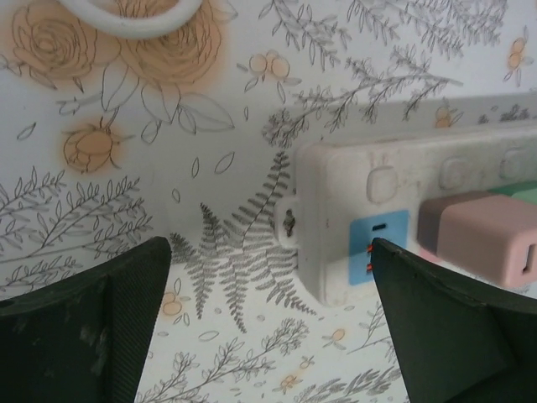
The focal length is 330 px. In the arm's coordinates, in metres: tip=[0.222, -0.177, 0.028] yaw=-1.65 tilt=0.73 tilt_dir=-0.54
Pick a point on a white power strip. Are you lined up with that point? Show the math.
White power strip: pixel (362, 191)
Spot straight below the gripper: (254, 231)
Error right in the picture ≈ 0.039 m
Error up in the picture ≈ 0.024 m
Picture right, in the arm's axes = (cos(yaw), sin(yaw)) = (cos(-1.65), sin(-1.65)) = (-0.079, -0.997)
Picture up, in the arm's axes = (-sin(yaw), cos(yaw)) = (0.997, -0.079)
Move = error right × picture right + error up × picture up = 0.039 × (-0.079, -0.997) + 0.024 × (0.997, -0.079) = (0.021, -0.041) m
Goal = tip + move = (0.222, -0.177) + (0.021, -0.041) = (0.243, -0.218) m
Length of the move = √(0.021² + (-0.041)²) = 0.046 m
Lined up (within 0.02 m)? 0.046 ≥ 0.02, so no
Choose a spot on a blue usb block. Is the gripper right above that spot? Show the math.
Blue usb block: pixel (390, 226)
Spot straight below the gripper: (254, 231)
Error right in the picture ≈ 0.058 m
Error up in the picture ≈ 0.006 m
Picture right, in the arm's axes = (cos(yaw), sin(yaw)) = (cos(-1.65), sin(-1.65)) = (-0.079, -0.997)
Picture up, in the arm's axes = (-sin(yaw), cos(yaw)) = (0.997, -0.079)
Move = error right × picture right + error up × picture up = 0.058 × (-0.079, -0.997) + 0.006 × (0.997, -0.079) = (0.001, -0.058) m
Goal = tip + move = (0.222, -0.177) + (0.001, -0.058) = (0.223, -0.235) m
Length of the move = √(0.001² + (-0.058)²) = 0.058 m
Lined up (within 0.02 m)? 0.058 ≥ 0.02, so no
